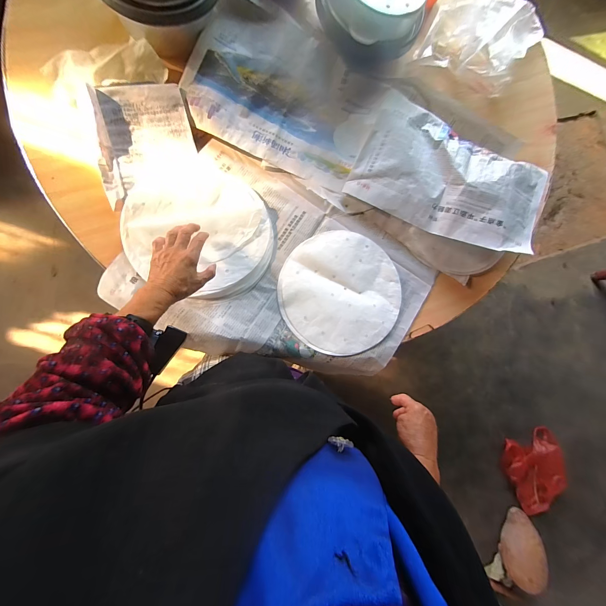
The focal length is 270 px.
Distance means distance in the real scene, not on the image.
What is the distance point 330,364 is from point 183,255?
33.1 centimetres

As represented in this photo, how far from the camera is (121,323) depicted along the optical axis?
32.7 cm

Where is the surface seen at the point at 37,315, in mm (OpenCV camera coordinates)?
(-1088, 49, 1104)

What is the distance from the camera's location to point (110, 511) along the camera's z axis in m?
0.122

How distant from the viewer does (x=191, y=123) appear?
513mm

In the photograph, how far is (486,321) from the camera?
1425mm

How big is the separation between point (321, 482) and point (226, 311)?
39.9 centimetres

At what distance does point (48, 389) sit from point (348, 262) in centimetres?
48.0

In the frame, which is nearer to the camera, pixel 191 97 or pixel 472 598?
pixel 472 598

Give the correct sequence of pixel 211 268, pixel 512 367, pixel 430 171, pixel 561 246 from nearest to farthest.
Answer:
pixel 211 268, pixel 430 171, pixel 512 367, pixel 561 246

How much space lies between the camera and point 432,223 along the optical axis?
0.558 metres

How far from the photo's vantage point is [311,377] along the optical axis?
0.312 metres

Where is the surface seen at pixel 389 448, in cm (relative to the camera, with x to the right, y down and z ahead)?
(7.2, 12.1, 22.4)

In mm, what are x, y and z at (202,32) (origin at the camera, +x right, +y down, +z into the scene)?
(-192, -520, 517)

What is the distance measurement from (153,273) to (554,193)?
7.497ft

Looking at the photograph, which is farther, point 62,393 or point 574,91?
point 574,91

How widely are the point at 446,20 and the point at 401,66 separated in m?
0.142

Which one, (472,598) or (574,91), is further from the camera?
(574,91)

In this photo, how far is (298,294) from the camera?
20.97 inches

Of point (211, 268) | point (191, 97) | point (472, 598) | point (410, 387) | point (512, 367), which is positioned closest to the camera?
point (472, 598)

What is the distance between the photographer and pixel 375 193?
0.558m

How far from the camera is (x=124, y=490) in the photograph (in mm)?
130

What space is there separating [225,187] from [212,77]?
214 millimetres
